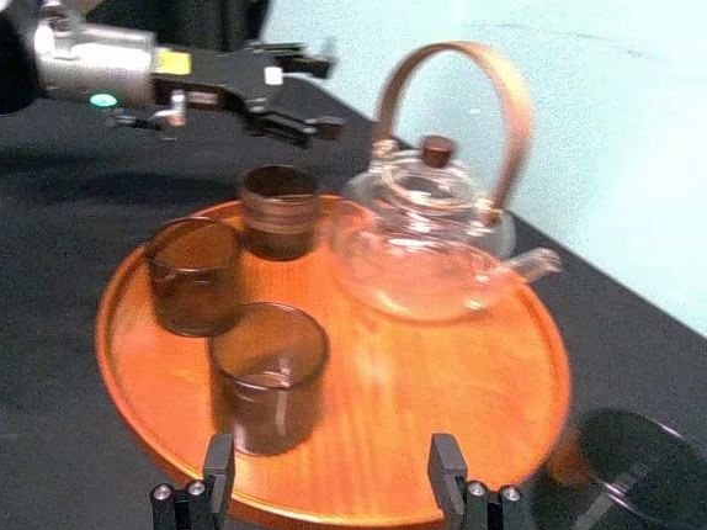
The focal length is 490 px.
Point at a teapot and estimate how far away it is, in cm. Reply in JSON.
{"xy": [420, 239], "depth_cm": 33.9}
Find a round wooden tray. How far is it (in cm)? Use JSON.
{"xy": [483, 379], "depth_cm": 33.5}
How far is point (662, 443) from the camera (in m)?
0.25
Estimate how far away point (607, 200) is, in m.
0.46
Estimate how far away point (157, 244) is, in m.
0.34
